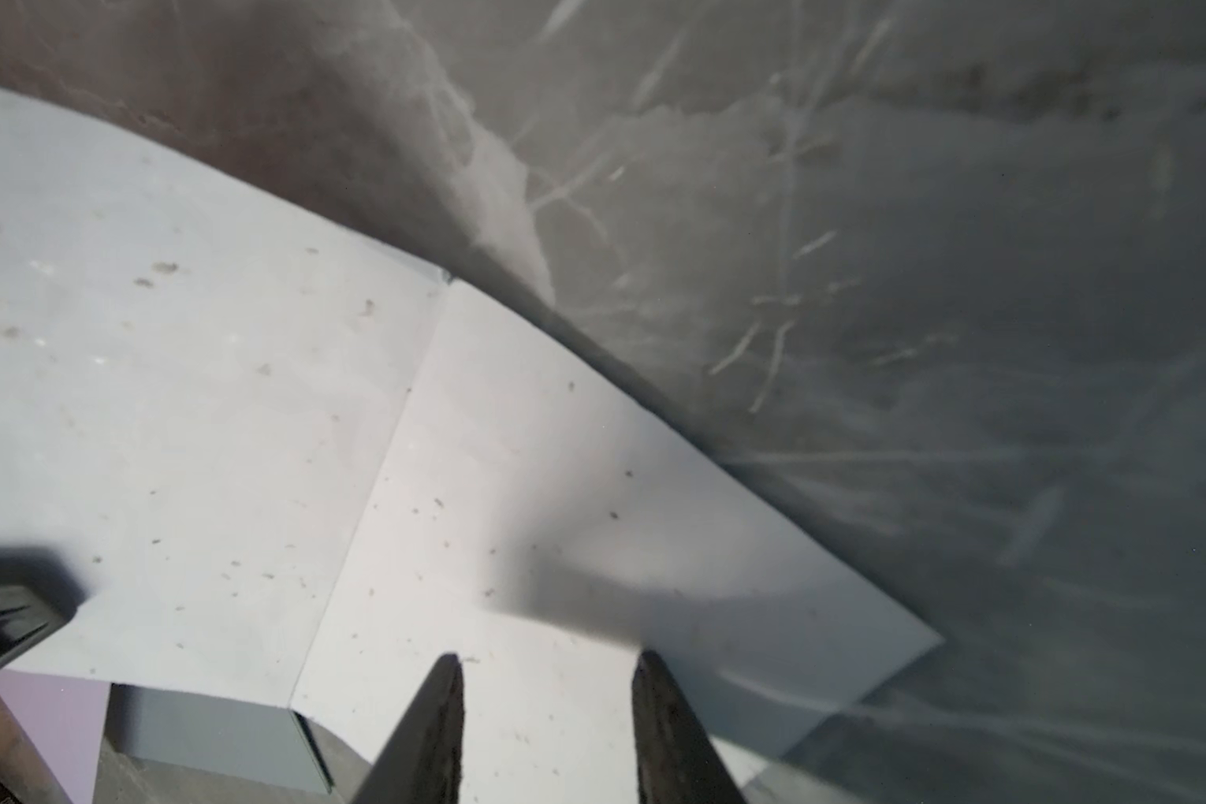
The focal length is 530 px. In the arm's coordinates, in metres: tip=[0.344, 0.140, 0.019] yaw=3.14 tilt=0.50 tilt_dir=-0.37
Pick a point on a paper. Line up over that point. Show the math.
Paper: at (57, 709)
Spot straight below the gripper: (575, 645)
Offset right in the image ≈ -0.229 m
Offset up in the image ≈ -0.112 m
Image right, in the arm's axes = (cos(yaw), sin(yaw)) = (cos(3.14), sin(3.14)) = (-1.000, 0.002)
Image up, in the arm's axes = (-sin(yaw), cos(yaw)) = (-0.002, -1.000)
Move = offset right * image right + offset up * image up = -0.229 * (-1.000, 0.002) + (-0.112) * (-0.002, -1.000) = (0.229, 0.112) m
New position = tip + move = (0.344, 0.140) + (0.229, 0.112) = (0.573, 0.252) m
Length of the move = sqrt(0.229^2 + 0.112^2) = 0.255 m
Lined up to begin with (within 0.02 m)? 0.255 >= 0.02, so no
